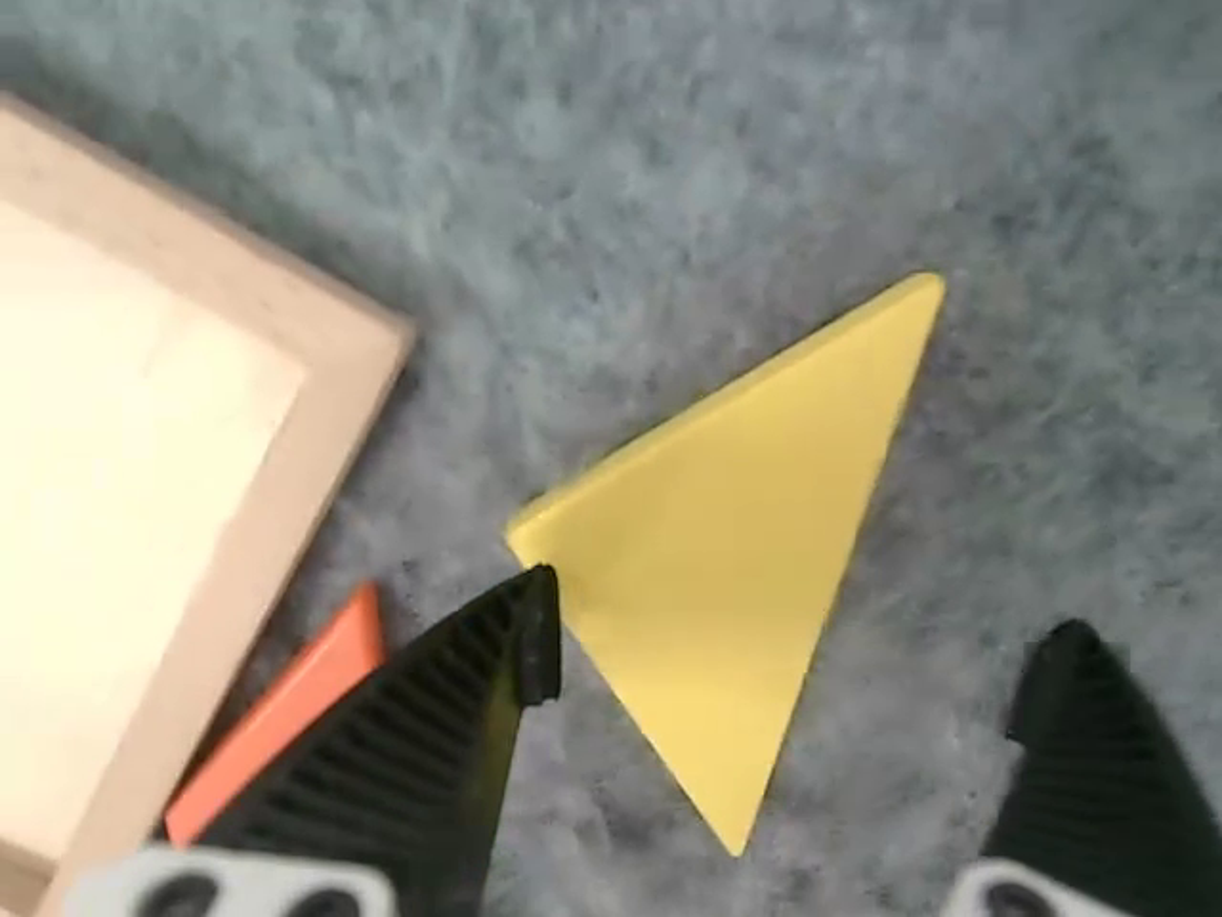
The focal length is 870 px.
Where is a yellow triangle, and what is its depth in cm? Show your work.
Pixel: (701, 549)
Endpoints: (585, 474), (845, 569)
Size in the image = √((845 - 585)² + (569 - 474)²) = 277 px
Real size ≈ 4.4 cm
Distance from the camera = focal length × real size / size in the image = 870 × 4.4 / 277 = 13.8 cm
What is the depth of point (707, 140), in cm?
12.1
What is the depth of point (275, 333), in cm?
11.8
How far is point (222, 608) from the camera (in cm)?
12.9
